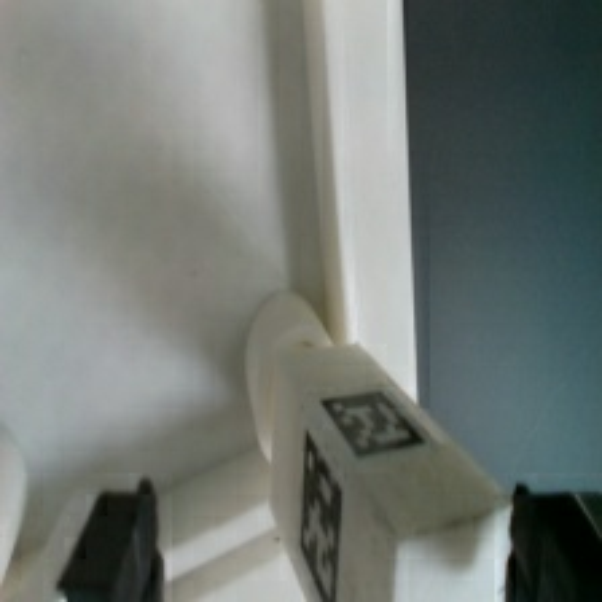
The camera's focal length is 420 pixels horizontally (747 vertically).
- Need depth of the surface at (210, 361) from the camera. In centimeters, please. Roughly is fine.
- Around 17 cm.
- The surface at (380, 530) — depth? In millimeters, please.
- Around 86 mm.
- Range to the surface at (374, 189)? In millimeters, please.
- Around 148 mm.
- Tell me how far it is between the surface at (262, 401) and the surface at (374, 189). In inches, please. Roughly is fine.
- Around 2 in.
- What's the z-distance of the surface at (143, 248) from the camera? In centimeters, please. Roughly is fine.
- Around 16 cm.
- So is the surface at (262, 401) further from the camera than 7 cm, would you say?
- Yes.
